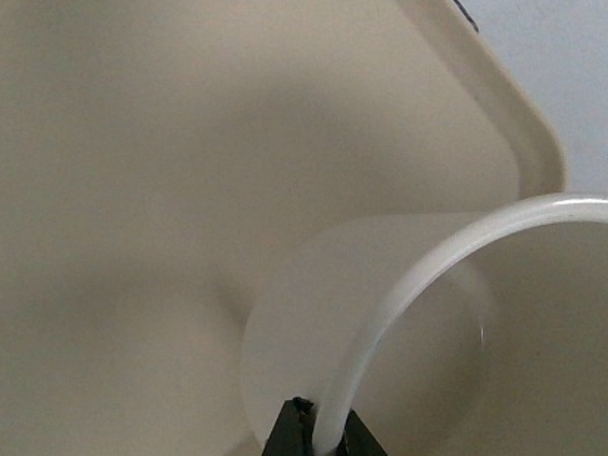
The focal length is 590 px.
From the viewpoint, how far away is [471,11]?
270 millimetres

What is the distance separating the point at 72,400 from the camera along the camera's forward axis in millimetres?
215

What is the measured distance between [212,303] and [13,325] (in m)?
0.077

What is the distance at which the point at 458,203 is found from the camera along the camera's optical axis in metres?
0.252

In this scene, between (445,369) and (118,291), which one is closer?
(445,369)

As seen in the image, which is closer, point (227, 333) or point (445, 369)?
point (445, 369)

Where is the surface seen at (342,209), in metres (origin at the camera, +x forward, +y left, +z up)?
(0.243, -0.015, 0.007)

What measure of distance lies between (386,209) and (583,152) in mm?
96

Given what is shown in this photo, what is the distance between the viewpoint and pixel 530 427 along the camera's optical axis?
157mm

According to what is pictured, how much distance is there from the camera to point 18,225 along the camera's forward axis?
8.71 inches

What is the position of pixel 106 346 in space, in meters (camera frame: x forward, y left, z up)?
(0.219, 0.076, -0.046)

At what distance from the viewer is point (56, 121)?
0.231m

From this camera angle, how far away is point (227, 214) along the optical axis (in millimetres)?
235

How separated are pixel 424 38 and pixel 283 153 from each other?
80 millimetres

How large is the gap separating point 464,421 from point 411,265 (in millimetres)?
111

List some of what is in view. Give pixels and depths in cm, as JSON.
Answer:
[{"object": "plate", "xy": [74, 206], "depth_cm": 22.6}, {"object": "mug", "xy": [546, 399], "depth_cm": 15.5}]

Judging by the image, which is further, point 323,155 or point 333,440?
point 323,155

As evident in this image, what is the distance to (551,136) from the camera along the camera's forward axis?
0.850 feet
